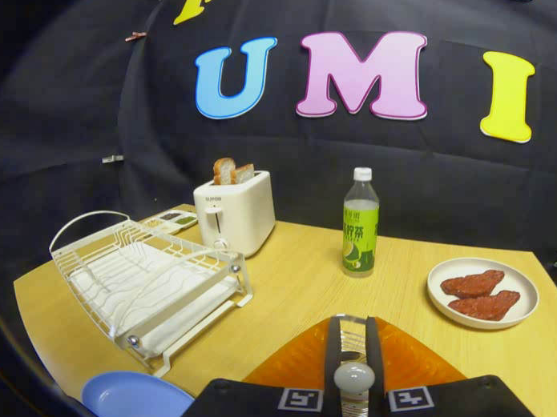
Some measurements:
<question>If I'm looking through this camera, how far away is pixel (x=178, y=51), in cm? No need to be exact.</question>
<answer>80 centimetres</answer>
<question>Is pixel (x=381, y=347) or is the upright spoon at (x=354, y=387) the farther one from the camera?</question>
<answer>pixel (x=381, y=347)</answer>
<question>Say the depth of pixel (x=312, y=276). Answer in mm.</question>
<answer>454 millimetres</answer>
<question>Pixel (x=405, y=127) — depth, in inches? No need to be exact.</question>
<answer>22 inches</answer>
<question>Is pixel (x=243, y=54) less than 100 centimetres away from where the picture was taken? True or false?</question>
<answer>true</answer>
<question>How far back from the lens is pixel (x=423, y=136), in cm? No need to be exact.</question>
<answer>56 centimetres</answer>
